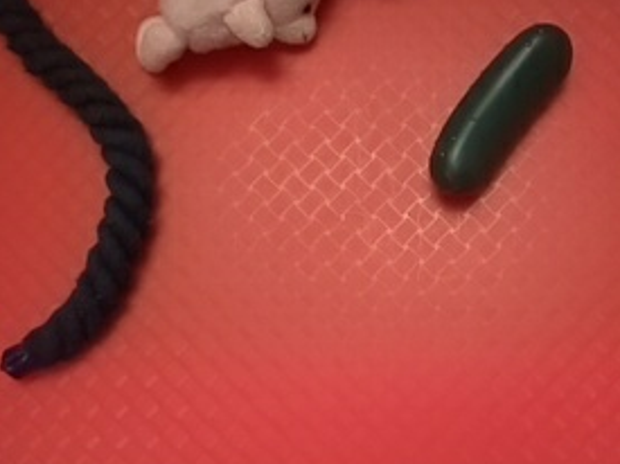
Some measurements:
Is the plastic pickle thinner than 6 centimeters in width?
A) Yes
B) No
A)
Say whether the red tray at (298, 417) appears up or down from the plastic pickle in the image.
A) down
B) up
A)
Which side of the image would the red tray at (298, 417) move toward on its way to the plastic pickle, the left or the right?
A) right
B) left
A)
